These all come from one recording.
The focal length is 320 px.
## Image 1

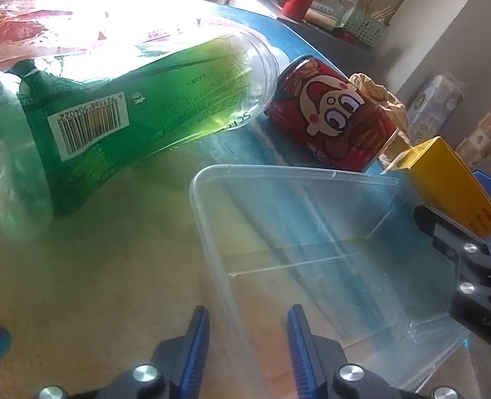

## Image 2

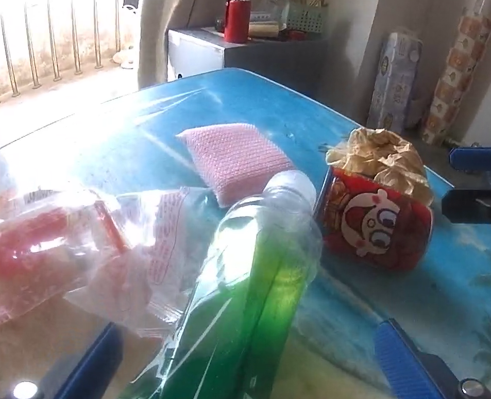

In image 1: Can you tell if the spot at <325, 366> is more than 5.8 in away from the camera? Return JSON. {"value": false}
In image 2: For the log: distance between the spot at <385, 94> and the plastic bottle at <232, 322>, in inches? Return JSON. {"value_in": 57.7}
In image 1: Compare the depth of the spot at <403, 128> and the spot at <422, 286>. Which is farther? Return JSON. {"value": "spot at <403, 128>"}
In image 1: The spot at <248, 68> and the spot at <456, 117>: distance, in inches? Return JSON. {"value_in": 69.4}
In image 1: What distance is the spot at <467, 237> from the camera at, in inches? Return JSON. {"value_in": 5.6}
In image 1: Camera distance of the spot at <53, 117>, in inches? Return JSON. {"value_in": 3.4}
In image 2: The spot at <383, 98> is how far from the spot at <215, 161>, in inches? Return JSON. {"value_in": 52.7}
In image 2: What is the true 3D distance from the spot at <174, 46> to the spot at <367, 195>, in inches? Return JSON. {"value_in": 43.6}
